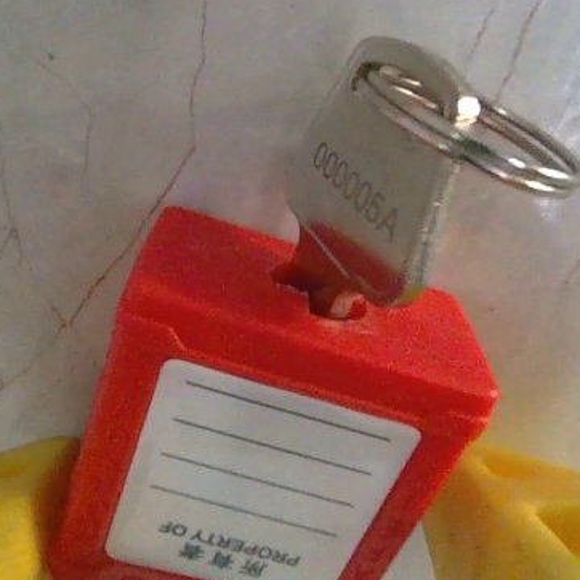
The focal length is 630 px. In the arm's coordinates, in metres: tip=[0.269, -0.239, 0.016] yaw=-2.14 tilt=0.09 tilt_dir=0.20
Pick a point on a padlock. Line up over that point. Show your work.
Padlock: at (274, 441)
Where the gripper would land: (254, 472)
Error right in the picture ~ 0.002 m
Error up in the picture ~ 0.024 m
Picture right, in the arm's axes = (cos(yaw), sin(yaw)) = (cos(-2.14), sin(-2.14)) = (-0.539, -0.842)
Picture up, in the arm's axes = (-sin(yaw), cos(yaw)) = (0.842, -0.539)
Move = error right * picture right + error up * picture up = 0.002 * (-0.539, -0.842) + 0.024 * (0.842, -0.539) = (0.019, -0.015) m
New position = tip + move = (0.269, -0.239) + (0.019, -0.015) = (0.288, -0.254) m
Length of the move = sqrt(0.019**2 + (-0.015)**2) = 0.024 m
Already lined up (within 0.02 m)? 0.024 >= 0.02, so no
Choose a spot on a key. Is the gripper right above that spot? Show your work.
Key: at (388, 143)
Where the gripper would land: (254, 472)
Error right in the picture ~ 0.013 m
Error up in the picture ~ 0.054 m
Picture right, in the arm's axes = (cos(yaw), sin(yaw)) = (cos(-2.14), sin(-2.14)) = (-0.539, -0.842)
Picture up, in the arm's axes = (-sin(yaw), cos(yaw)) = (0.842, -0.539)
Move = error right * picture right + error up * picture up = 0.013 * (-0.539, -0.842) + 0.054 * (0.842, -0.539) = (0.038, -0.040) m
New position = tip + move = (0.269, -0.239) + (0.038, -0.040) = (0.307, -0.279) m
Length of the move = sqrt(0.038**2 + (-0.040)**2) = 0.055 m
Lined up (within 0.02 m)? 0.055 >= 0.02, so no
